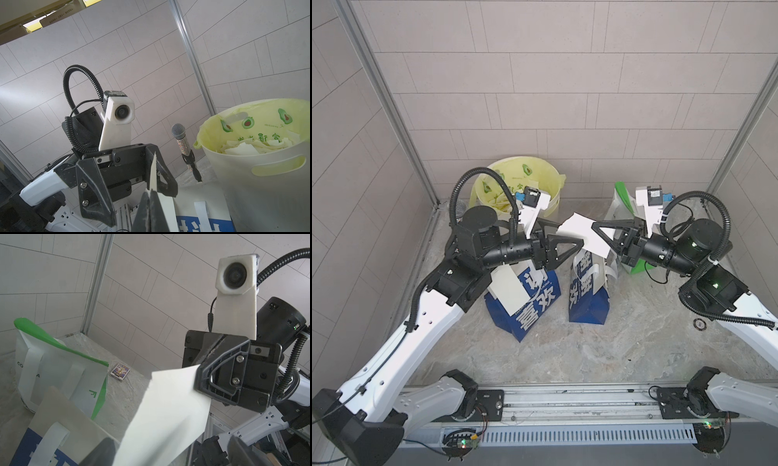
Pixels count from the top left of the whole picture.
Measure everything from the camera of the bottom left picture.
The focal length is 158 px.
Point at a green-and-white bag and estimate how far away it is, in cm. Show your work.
Position in the image: (50, 360)
Opposite edges: (15, 364), (107, 372)
Apparent size = √((107 − 15)² + (372 − 364)²) = 92 px
Actual size ≈ 20.5 cm
Distance from the camera = focal length × actual size / apparent size = 158 × 20.5 / 92 = 35.2 cm
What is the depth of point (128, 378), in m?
0.724
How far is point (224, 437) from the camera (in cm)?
49.4
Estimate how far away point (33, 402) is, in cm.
35.4
